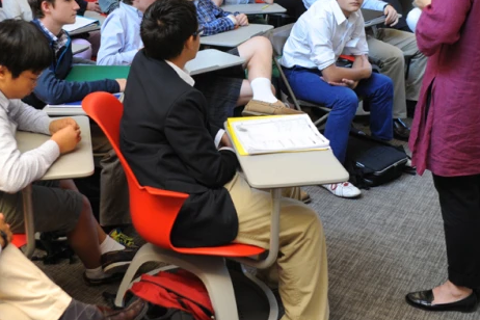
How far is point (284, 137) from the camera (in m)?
2.146
